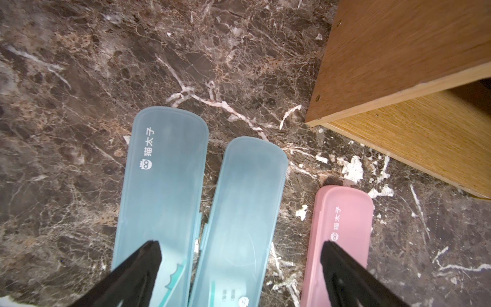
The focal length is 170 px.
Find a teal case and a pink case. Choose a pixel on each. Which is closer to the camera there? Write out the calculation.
Teal case: pixel (162, 184), depth ≈ 17.2 cm
Pink case: pixel (343, 207), depth ≈ 21.0 cm
Depths: 17.2 < 21.0
Closer: teal case
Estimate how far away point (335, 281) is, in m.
0.087
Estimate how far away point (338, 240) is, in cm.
20.6
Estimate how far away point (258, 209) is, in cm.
19.0
